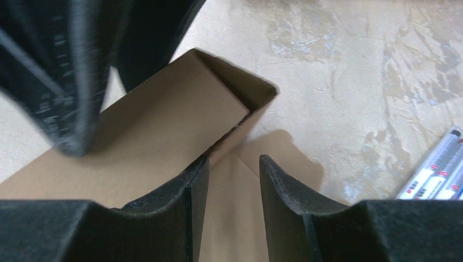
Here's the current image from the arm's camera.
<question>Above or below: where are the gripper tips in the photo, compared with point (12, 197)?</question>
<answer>Above.</answer>
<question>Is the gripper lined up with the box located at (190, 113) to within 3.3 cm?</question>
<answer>No.</answer>
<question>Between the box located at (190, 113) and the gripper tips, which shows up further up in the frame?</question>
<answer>The box located at (190, 113).</answer>
